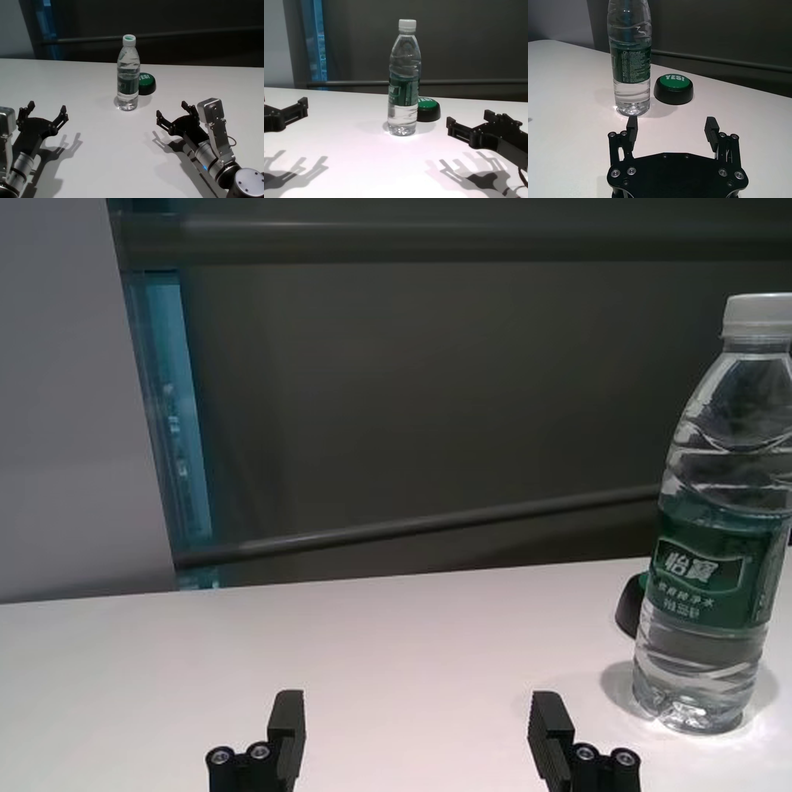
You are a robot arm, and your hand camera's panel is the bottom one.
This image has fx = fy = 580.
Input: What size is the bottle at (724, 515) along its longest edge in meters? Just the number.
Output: 0.232
